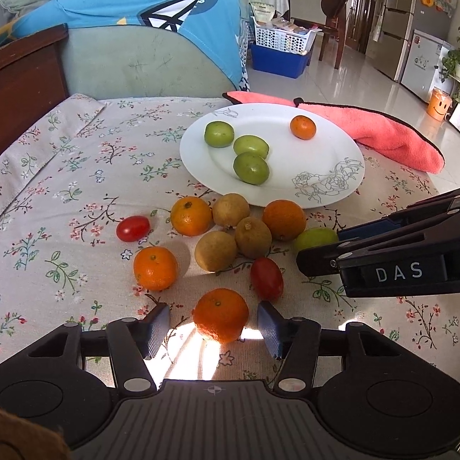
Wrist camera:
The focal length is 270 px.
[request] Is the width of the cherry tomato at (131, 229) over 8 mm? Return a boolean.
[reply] True
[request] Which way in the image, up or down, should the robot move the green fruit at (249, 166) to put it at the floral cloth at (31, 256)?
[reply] Down.
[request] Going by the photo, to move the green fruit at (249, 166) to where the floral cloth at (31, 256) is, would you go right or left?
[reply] Left.
